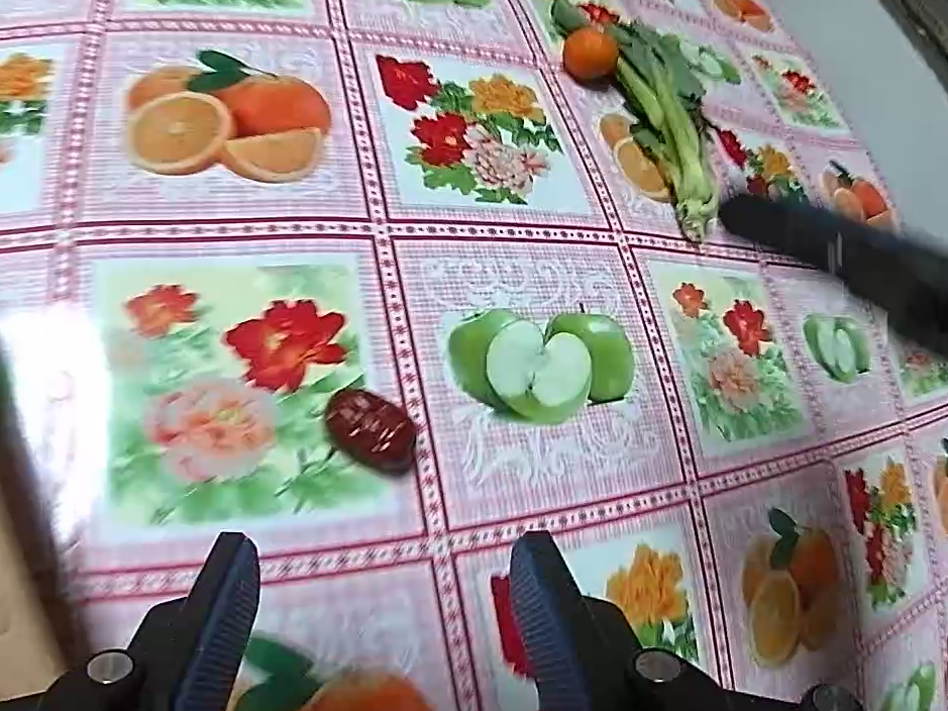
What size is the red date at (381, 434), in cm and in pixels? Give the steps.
Actual size ≈ 3.1 cm
Edge pixels: (326, 407), (413, 450)
Apparent size = √((413 - 326)² + (450 - 407)²) = 97 px
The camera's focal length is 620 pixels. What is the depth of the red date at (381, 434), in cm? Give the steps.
Depth = focal length · actual size / apparent size = 620 · 3.1 / 97 = 19.8 cm
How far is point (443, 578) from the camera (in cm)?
20.5
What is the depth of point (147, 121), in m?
0.230
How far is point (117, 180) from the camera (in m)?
0.217
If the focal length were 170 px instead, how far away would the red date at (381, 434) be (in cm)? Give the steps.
Depth = focal length · actual size / apparent size = 170 · 3.1 / 97 = 5.4 cm
